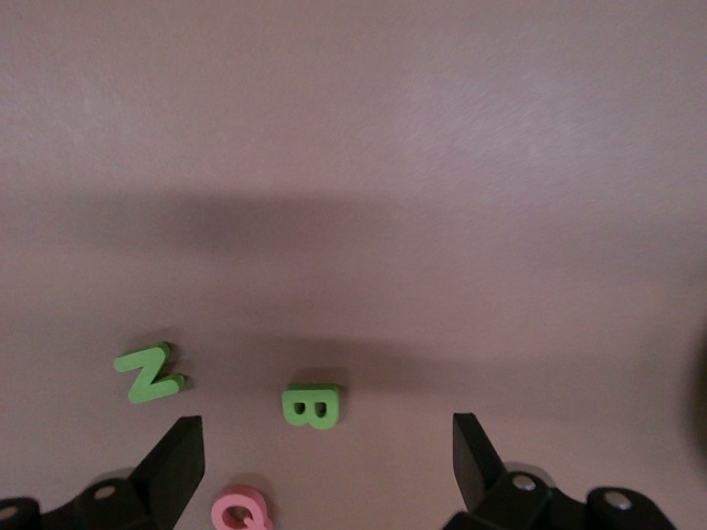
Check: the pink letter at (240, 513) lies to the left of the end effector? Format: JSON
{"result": true}

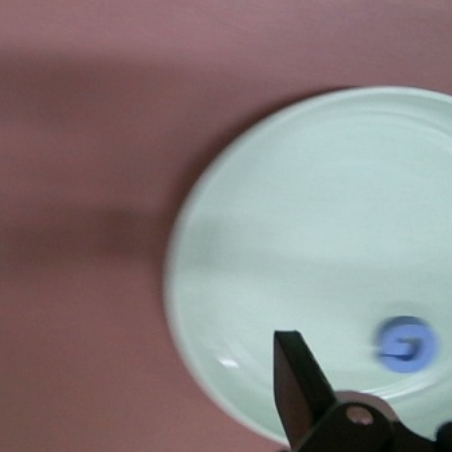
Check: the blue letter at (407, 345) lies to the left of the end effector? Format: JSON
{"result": false}

